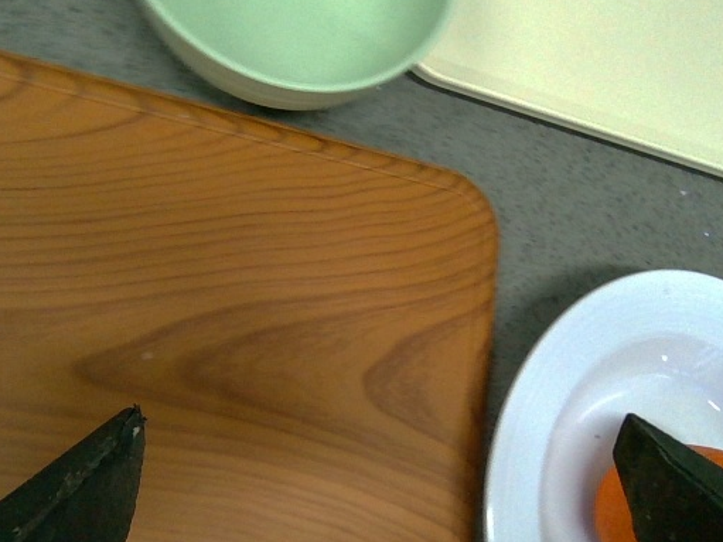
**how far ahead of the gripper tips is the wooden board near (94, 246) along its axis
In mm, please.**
126 millimetres

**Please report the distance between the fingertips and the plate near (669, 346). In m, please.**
0.244 metres

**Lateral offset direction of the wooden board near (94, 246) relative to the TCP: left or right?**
left

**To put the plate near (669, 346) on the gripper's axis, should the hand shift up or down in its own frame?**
down

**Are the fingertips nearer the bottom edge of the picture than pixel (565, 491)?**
no

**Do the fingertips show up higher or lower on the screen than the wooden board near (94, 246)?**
lower

